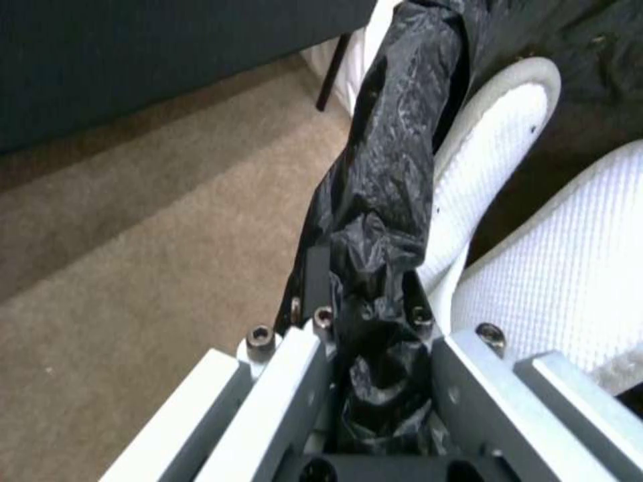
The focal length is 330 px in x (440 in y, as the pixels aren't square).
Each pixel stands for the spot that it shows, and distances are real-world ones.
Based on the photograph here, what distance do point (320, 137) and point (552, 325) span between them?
2.177ft

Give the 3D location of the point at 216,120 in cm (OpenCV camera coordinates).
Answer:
(-22.1, -18.1, 68.5)

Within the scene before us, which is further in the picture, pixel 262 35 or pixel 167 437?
pixel 262 35

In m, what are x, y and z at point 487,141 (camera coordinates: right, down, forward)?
(0.076, -0.033, 0.151)

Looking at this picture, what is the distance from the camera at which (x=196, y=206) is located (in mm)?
572

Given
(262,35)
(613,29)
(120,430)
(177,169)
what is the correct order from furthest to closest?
(177,169) → (262,35) → (120,430) → (613,29)

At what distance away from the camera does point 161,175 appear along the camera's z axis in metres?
0.57

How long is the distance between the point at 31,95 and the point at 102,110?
62 millimetres

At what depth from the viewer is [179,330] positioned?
467 mm

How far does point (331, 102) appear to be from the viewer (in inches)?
34.78

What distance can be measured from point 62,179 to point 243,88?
15.46 inches

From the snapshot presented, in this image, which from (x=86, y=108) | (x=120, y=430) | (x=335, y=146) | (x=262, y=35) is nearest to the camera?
(x=86, y=108)

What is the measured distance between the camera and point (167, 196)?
1.825ft

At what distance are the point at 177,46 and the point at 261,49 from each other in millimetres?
144

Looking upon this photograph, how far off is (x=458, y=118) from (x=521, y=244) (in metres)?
0.09

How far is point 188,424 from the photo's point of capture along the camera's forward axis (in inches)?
2.65

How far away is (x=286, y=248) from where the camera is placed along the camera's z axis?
611 millimetres

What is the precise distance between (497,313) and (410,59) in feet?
0.45

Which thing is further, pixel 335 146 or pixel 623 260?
pixel 335 146

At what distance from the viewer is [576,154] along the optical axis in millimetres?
182

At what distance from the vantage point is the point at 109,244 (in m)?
0.48

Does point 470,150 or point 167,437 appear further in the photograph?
point 470,150

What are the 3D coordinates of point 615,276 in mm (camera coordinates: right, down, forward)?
(143, 15, 161)
